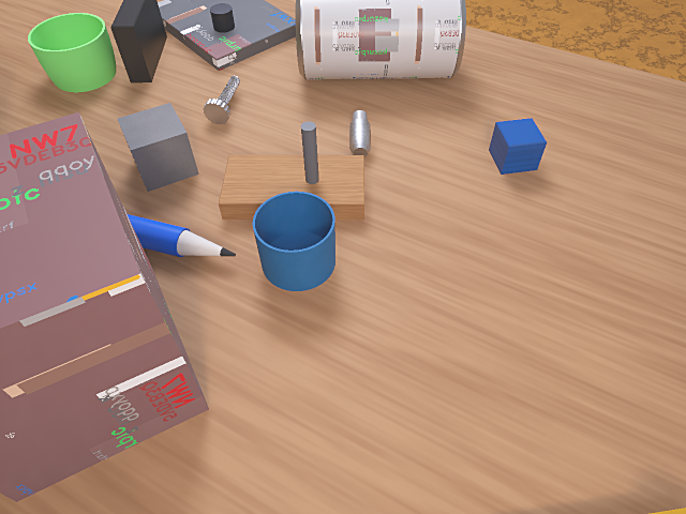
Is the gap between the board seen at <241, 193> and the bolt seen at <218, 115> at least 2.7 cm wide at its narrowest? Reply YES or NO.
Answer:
YES.
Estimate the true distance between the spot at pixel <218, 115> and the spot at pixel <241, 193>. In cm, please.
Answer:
9.1
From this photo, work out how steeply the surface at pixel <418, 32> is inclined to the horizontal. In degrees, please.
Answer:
60
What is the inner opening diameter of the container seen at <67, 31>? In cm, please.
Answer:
5.3
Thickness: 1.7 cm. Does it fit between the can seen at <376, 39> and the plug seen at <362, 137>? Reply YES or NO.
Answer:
YES.
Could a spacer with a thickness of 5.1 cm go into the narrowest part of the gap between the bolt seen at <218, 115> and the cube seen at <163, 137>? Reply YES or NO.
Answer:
NO.
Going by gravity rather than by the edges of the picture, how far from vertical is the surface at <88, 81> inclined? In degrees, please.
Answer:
10
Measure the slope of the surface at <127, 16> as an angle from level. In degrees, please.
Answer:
0
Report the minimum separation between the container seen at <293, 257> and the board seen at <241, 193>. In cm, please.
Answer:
1.1
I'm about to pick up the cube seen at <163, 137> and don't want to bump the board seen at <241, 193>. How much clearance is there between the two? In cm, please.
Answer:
2.2
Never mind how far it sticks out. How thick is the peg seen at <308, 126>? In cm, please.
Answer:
0.9
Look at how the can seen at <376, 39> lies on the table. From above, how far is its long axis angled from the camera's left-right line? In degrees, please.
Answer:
0
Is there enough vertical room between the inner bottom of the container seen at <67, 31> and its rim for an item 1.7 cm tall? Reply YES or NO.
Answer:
YES.
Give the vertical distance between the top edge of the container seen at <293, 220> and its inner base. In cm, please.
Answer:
3.3
